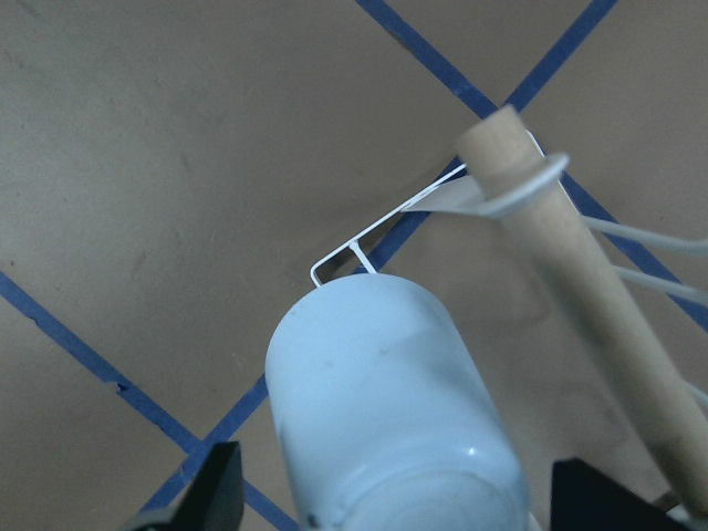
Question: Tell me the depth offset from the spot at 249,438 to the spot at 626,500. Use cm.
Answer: -16.9

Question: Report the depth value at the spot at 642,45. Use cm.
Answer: 26.5

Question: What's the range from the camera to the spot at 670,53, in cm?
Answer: 26.6

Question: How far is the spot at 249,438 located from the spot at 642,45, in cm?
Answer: 29.3

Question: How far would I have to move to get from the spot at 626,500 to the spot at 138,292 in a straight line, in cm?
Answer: 24.0

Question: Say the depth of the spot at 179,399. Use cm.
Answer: 27.8

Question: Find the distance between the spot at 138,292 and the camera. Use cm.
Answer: 27.2

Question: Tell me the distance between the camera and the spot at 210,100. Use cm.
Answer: 26.5

